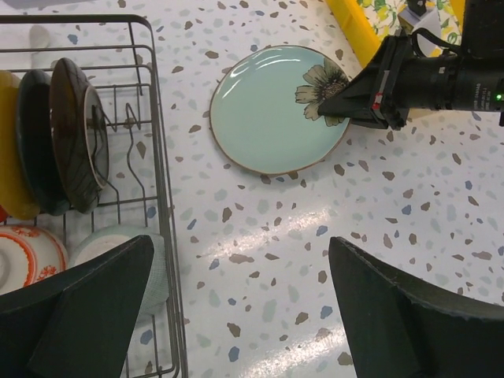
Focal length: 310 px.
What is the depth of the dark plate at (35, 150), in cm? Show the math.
Physical size ≈ 13.3 cm
Edges: (27, 72), (49, 213)
Size in the image = √((49 − 27)² + (213 − 72)²) = 143 px
Distance from the camera = focal length × physical size ÷ size in the image = 310 × 13.3 ÷ 143 = 28.8 cm
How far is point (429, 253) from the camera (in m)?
0.424
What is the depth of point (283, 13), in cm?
54.1
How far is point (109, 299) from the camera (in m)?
0.103
